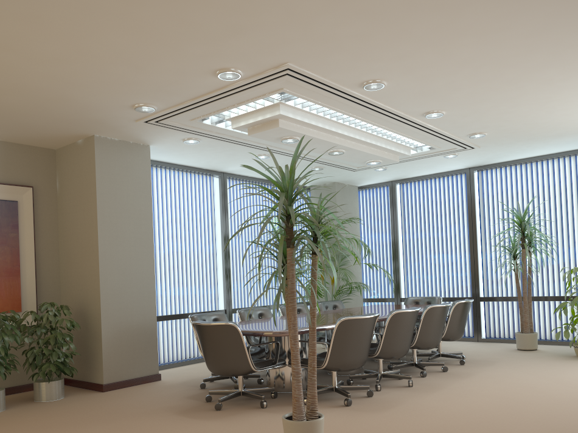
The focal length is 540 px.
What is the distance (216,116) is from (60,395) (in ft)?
11.7

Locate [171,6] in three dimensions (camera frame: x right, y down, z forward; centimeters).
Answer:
(-77, -136, 365)

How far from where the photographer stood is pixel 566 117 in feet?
21.9

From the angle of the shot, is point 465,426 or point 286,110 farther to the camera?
point 286,110

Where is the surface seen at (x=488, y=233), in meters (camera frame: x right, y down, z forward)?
(3.45, 0.30, 9.33)

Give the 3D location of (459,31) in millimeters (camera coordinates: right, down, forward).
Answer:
(1283, -1384, 4222)

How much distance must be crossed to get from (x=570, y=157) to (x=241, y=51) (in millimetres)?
6476

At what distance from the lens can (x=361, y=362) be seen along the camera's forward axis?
5156 mm

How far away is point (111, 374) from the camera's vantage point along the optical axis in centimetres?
620

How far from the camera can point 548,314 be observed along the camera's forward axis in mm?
8614

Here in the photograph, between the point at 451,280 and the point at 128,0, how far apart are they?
774 centimetres

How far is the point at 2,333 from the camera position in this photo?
5.28 metres

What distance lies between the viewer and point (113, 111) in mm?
5662

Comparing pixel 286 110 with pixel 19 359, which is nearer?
pixel 286 110

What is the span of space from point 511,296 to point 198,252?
530 cm

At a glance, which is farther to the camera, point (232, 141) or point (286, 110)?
point (232, 141)

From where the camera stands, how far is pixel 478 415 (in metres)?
4.46

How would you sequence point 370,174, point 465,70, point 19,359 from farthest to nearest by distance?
point 370,174
point 19,359
point 465,70

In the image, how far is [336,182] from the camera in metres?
10.3

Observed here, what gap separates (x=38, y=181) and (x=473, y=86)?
521cm

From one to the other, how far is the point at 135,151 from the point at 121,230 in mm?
1040

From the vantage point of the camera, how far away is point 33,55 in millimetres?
4253

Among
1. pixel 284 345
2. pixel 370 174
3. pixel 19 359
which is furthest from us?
pixel 370 174
